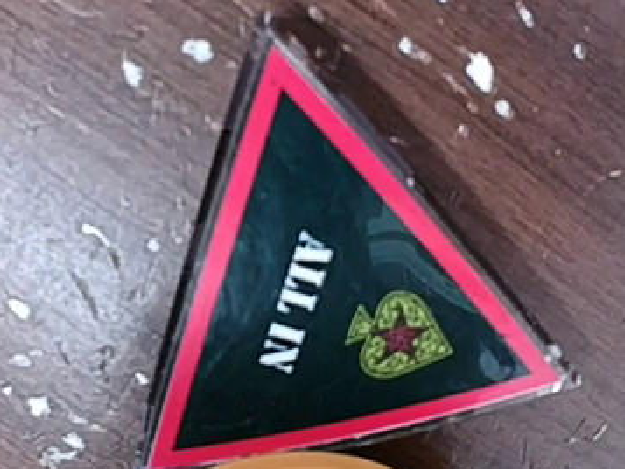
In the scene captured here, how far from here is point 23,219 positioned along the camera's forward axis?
0.08 meters

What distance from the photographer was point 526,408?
0.09 m

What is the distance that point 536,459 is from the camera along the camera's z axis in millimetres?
94

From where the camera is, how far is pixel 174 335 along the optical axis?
3.01 inches

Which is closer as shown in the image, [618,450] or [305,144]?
[305,144]

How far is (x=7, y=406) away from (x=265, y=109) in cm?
6.6

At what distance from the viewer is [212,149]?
81mm

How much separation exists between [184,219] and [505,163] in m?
0.05

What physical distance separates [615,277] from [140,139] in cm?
7.6

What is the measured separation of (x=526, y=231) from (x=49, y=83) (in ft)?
0.24

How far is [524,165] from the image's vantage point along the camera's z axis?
0.08 meters

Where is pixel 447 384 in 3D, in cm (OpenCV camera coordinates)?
(1.9, 2.1, 7.9)

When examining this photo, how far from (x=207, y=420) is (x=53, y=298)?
0.03 m

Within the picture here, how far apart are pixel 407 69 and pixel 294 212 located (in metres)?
0.03

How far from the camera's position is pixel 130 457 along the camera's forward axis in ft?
0.30

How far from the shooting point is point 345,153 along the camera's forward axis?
2.83 inches

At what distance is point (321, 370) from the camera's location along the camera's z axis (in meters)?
0.08

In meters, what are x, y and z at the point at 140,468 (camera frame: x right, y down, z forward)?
(-0.025, 0.035, 0.081)

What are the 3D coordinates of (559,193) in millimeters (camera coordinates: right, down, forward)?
(37, -6, 85)
